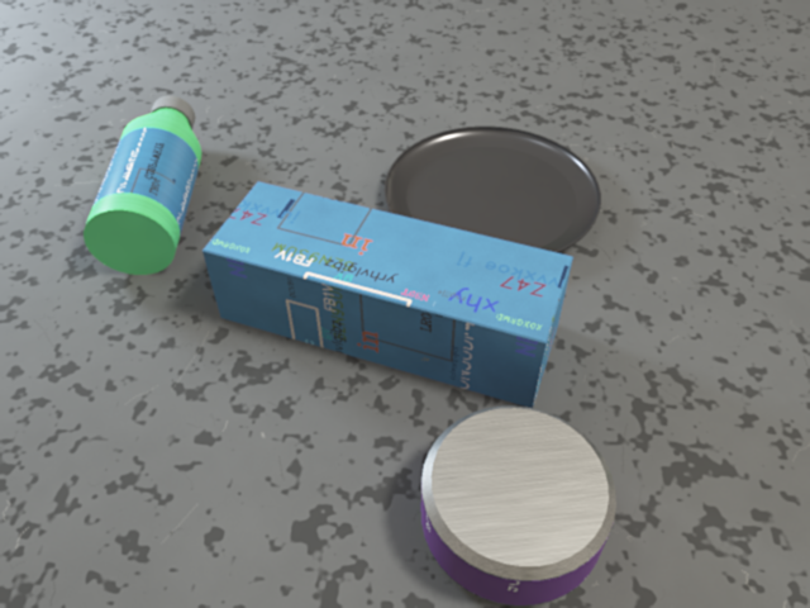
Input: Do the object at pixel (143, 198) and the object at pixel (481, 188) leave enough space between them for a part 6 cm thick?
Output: Yes.
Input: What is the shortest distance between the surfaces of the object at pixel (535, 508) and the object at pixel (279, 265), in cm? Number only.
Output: 2
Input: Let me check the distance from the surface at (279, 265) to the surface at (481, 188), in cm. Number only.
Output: 18
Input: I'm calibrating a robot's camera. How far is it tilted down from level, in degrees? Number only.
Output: 47
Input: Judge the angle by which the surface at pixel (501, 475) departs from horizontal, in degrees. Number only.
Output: 0
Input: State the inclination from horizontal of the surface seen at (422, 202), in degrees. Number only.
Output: 0
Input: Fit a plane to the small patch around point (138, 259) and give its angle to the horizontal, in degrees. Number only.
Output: 90
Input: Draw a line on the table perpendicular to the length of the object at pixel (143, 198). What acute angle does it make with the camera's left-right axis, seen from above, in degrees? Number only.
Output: 1
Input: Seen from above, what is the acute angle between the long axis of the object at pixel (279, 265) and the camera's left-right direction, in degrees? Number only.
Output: 20
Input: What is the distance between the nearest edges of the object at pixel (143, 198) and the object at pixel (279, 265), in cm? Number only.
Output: 4
